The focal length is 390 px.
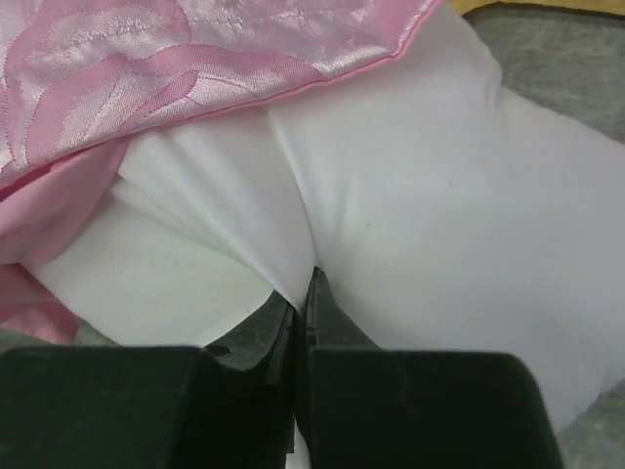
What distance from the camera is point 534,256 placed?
0.156 meters

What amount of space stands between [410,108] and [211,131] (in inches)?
3.27

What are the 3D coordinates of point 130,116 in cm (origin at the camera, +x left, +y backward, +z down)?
(6.6, -13.2, -4.0)

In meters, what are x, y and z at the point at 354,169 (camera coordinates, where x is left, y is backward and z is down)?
(-0.014, -0.155, -0.025)

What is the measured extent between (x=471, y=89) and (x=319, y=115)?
2.74 inches

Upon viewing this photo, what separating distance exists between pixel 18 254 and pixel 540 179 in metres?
0.215

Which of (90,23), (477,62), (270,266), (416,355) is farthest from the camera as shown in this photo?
(477,62)

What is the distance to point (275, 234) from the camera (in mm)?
133

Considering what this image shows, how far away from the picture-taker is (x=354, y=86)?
16.2 cm

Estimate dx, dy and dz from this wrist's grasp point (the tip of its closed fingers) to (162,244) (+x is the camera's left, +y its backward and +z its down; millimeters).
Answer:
(56, -1, -14)

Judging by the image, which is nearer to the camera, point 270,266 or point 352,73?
point 270,266

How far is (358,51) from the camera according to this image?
152mm

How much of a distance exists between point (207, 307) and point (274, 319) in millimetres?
64

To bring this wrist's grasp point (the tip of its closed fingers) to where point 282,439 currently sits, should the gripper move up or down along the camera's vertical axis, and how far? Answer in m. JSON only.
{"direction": "down", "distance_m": 0.019}

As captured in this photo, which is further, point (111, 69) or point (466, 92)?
point (466, 92)

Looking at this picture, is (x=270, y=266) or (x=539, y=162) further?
(x=539, y=162)

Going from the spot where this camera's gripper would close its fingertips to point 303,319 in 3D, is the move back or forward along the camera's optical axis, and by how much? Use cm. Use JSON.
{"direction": "back", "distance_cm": 5.2}

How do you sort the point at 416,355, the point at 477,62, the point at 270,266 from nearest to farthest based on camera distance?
the point at 416,355
the point at 270,266
the point at 477,62

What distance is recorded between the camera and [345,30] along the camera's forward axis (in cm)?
15.7

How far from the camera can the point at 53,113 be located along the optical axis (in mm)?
133

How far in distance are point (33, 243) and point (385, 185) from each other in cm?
13.9

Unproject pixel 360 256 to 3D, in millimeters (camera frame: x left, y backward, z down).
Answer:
(-16, -149, 9)

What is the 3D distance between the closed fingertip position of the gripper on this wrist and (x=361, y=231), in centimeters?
2.9

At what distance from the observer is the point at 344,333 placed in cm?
8.6

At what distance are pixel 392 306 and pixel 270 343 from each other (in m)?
0.077

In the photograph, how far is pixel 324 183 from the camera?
15.2 centimetres

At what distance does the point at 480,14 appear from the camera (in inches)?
13.15
